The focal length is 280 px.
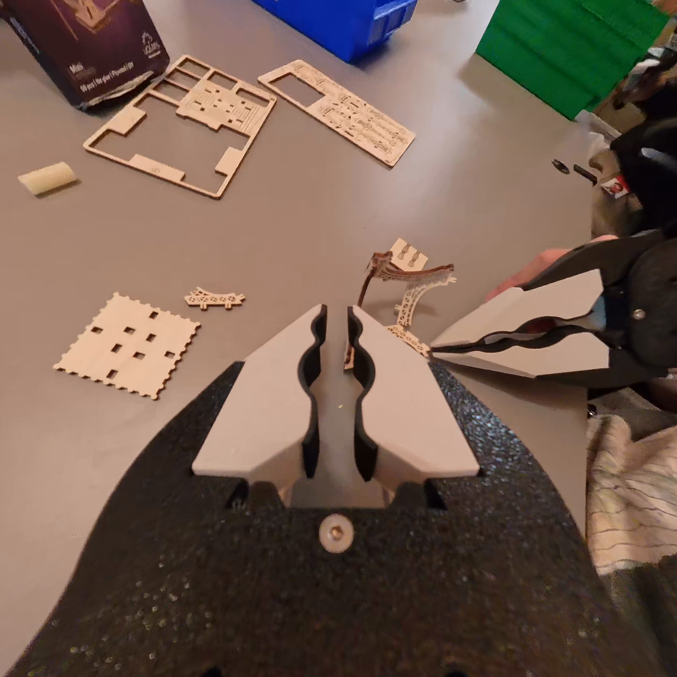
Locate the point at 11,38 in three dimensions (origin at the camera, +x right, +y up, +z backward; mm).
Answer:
(-246, 226, -214)

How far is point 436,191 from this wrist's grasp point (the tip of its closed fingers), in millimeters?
238

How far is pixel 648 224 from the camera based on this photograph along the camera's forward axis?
80.5cm

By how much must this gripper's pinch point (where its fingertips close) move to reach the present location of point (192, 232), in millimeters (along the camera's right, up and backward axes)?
(-98, 57, -38)

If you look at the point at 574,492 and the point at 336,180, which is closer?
the point at 574,492

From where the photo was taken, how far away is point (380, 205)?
268 millimetres

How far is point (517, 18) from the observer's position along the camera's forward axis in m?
0.550

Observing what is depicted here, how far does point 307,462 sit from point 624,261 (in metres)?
0.206

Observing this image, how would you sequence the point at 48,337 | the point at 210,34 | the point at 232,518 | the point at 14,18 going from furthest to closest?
the point at 210,34 → the point at 14,18 → the point at 48,337 → the point at 232,518

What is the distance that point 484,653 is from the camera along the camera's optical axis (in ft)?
0.125

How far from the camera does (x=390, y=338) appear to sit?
0.359 ft

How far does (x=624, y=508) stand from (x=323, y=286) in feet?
0.813

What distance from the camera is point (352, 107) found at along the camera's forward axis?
326 millimetres

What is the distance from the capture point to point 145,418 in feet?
0.448

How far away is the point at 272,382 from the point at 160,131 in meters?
0.249

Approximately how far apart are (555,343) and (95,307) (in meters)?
0.267

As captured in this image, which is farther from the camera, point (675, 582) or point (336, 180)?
point (336, 180)

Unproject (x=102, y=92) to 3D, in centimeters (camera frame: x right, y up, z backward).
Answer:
(-17.1, 17.8, -20.6)

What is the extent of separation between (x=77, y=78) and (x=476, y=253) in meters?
0.340

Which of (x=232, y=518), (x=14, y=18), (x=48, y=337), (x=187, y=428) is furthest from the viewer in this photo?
(x=14, y=18)

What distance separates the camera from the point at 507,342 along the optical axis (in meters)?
0.187

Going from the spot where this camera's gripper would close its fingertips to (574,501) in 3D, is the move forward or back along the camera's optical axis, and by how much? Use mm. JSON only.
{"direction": "forward", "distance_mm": 38}

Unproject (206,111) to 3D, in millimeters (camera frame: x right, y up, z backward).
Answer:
(-113, 194, -243)

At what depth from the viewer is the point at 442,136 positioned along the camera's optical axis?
37.4 cm

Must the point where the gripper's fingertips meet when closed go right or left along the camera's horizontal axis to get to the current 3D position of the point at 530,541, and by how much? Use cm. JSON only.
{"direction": "right", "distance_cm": 3.6}

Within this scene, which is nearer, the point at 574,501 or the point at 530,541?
the point at 530,541

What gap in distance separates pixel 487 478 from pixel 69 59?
1.065 ft
